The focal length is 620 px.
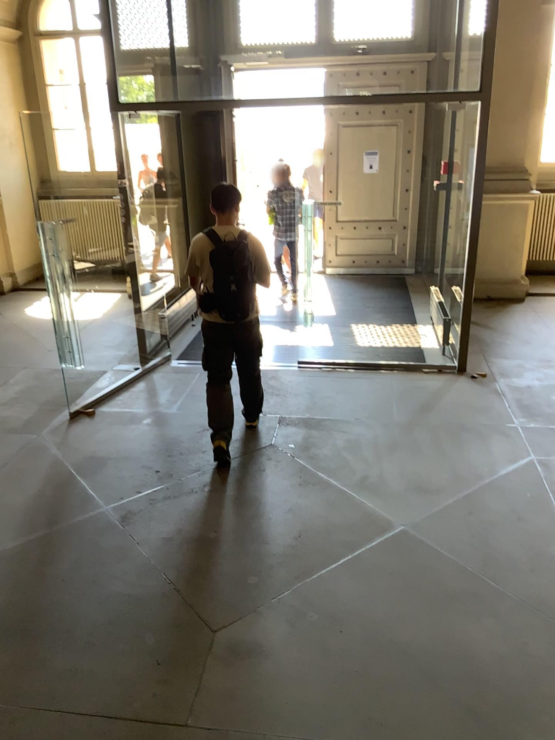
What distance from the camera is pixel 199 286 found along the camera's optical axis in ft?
13.1

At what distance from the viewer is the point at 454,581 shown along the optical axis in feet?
9.95

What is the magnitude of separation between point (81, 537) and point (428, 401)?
9.30ft

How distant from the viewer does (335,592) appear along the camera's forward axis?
298 centimetres

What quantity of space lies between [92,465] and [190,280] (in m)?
1.40

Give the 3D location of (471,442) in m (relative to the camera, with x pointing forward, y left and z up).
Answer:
(4.33, -1.37, -0.56)

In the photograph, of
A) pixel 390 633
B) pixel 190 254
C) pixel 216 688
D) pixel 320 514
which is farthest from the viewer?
pixel 190 254

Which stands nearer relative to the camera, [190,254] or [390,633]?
[390,633]

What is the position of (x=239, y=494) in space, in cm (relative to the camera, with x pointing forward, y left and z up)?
(381, 22, -82)

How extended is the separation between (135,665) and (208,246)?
2.38 m

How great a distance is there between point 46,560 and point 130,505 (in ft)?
1.98

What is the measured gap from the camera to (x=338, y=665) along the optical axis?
2.59 meters

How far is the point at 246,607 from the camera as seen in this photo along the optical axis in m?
2.90

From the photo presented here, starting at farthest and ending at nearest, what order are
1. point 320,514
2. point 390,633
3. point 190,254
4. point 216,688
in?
point 190,254, point 320,514, point 390,633, point 216,688

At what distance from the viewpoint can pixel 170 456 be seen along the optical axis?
4242mm

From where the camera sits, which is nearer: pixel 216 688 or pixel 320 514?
pixel 216 688

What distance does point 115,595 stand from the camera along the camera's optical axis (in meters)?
2.99

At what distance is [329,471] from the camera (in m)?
4.03

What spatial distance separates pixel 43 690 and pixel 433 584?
1806 millimetres

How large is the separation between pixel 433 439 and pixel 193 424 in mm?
1769

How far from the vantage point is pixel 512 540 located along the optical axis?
3.31m

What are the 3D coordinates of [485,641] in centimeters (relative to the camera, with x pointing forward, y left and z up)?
(268, -91, -121)
